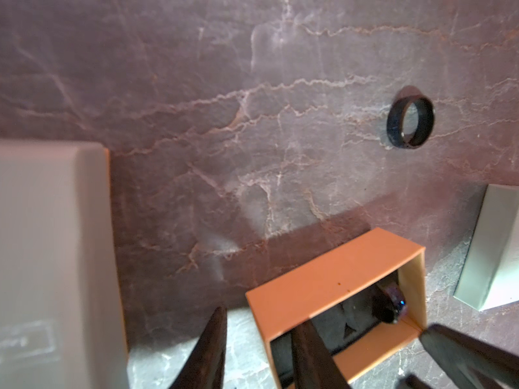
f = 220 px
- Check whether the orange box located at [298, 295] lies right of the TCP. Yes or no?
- Yes.
